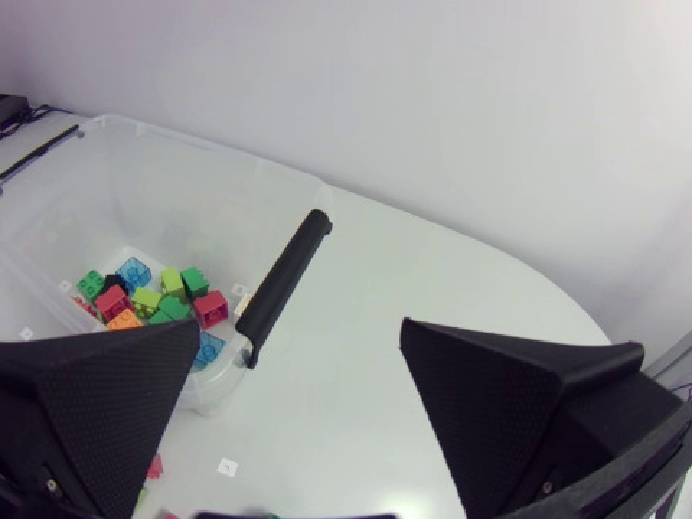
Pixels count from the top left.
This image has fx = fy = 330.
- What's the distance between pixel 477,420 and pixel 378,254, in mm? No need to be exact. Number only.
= 412
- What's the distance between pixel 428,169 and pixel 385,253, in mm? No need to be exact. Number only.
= 162
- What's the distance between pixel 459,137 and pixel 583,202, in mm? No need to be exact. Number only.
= 265
